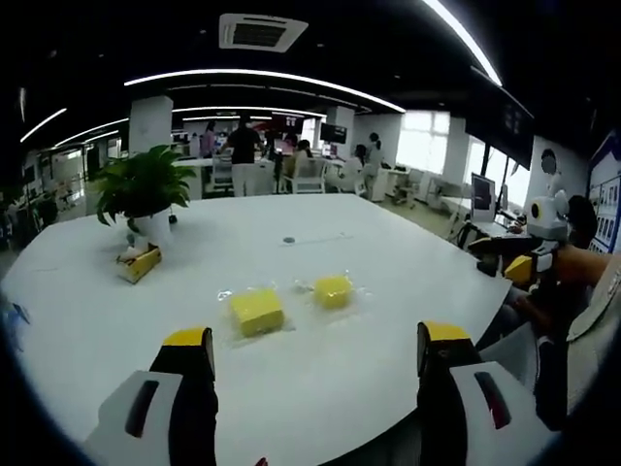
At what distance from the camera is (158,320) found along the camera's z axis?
0.30 metres

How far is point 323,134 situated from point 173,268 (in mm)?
3705

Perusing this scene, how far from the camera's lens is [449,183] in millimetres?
4058

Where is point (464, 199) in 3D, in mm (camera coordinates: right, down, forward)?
(2121, -473, 2315)

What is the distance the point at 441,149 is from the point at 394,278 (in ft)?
17.30

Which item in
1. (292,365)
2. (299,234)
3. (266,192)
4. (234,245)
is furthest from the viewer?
(266,192)

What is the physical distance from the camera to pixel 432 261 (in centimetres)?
63.7

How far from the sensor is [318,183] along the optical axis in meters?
2.98

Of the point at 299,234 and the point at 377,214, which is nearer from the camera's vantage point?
the point at 299,234

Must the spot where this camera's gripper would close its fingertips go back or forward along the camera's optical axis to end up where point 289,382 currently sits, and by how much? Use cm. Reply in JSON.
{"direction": "forward", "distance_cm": 12.7}

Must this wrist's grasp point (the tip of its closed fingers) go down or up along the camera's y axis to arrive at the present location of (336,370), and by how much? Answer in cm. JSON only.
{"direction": "down", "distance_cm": 17.2}

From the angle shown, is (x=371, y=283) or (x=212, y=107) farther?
(x=212, y=107)

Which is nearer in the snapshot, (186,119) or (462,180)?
(462,180)

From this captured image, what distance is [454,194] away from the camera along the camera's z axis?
3988 mm

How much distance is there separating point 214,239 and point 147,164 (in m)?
0.34

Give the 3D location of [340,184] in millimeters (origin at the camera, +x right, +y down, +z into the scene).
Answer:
(411, -760, 3186)

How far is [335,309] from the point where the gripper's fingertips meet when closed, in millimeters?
313

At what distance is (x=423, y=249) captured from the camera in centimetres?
72.5

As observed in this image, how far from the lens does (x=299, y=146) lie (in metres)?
2.88

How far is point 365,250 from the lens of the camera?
674 mm

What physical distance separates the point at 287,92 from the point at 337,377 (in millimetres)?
6440

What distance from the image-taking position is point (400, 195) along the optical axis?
15.031 ft

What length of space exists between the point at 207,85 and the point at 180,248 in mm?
5228

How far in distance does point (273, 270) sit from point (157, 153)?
465 millimetres

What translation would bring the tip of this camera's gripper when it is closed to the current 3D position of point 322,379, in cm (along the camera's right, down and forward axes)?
(1.6, 17.7, 13.8)

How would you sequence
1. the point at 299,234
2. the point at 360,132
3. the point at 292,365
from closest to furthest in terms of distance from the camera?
1. the point at 292,365
2. the point at 299,234
3. the point at 360,132

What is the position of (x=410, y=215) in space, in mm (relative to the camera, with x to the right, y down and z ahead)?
(1984, -368, 3886)
